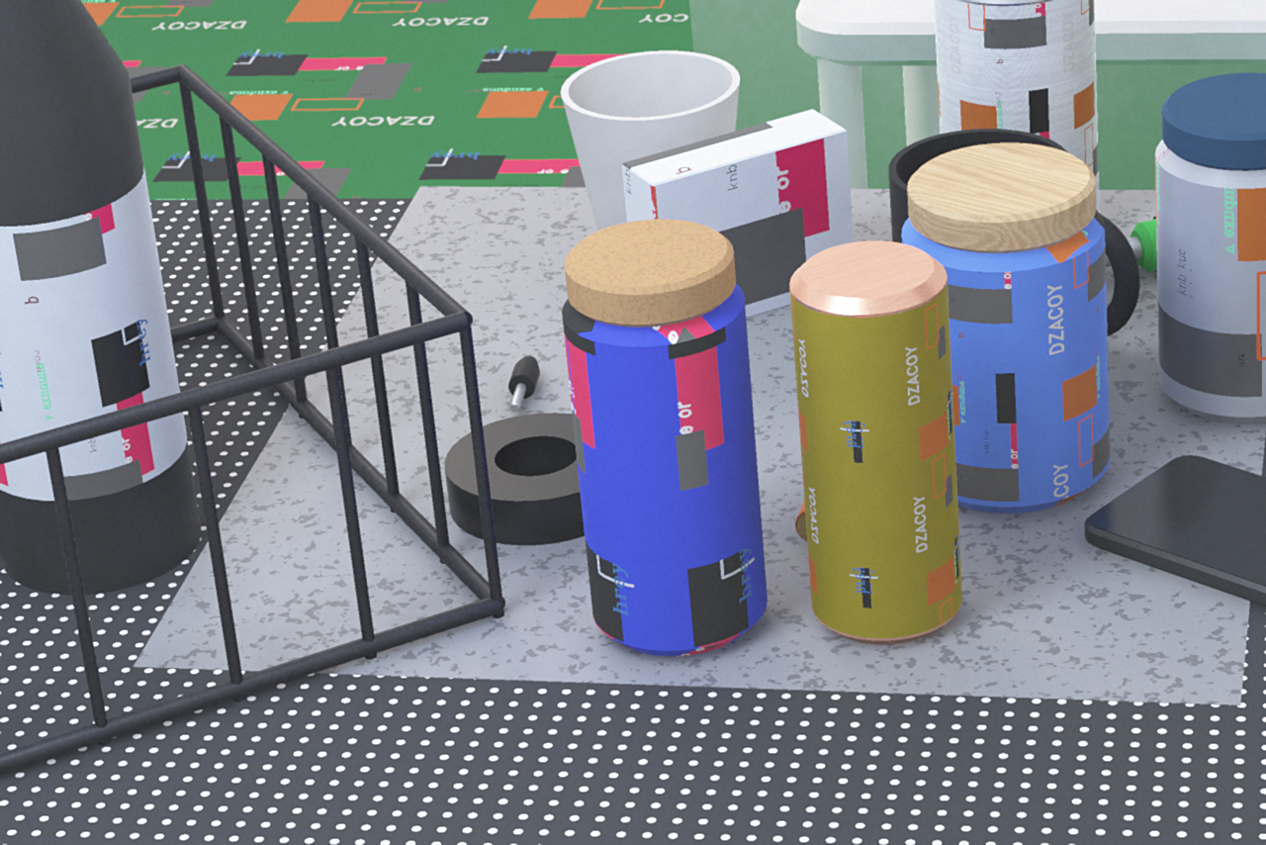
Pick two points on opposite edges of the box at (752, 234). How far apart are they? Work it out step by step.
Physical size ≈ 7.6 cm
Edge pixels: (725, 135), (774, 309)
Apparent size = sqrt((774 - 725)^2 + (309 - 135)^2) = 181 px
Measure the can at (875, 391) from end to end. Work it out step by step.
Physical size ≈ 14.0 cm
Edge pixels: (865, 241), (892, 643)
Apparent size = sqrt((892 - 865)^2 + (643 - 241)^2) = 403 px
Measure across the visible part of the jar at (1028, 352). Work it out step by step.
Physical size ≈ 13.5 cm
Edge pixels: (984, 144), (1061, 503)
Apparent size = sqrt((1061 - 984)^2 + (503 - 144)^2) = 367 px
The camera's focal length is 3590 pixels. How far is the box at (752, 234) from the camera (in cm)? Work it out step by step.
Distance = focal length * physical size / apparent size = 3590 * 7.6 / 181 = 150.7 cm
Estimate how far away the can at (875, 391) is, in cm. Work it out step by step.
Distance = focal length * physical size / apparent size = 3590 * 14.0 / 403 = 124.7 cm
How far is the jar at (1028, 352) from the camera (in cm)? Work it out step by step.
Distance = focal length * physical size / apparent size = 3590 * 13.5 / 367 = 132.1 cm
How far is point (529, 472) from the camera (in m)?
1.38
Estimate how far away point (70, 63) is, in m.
1.25
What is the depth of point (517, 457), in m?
1.37
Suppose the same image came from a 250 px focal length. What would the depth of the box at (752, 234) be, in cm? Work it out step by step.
Distance = focal length * physical size / apparent size = 250 * 7.6 / 181 = 10.5 cm
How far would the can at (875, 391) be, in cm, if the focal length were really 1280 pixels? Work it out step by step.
Distance = focal length * physical size / apparent size = 1280 * 14.0 / 403 = 44.5 cm
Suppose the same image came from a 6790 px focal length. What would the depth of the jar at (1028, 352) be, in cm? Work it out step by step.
Distance = focal length * physical size / apparent size = 6790 * 13.5 / 367 = 249.8 cm
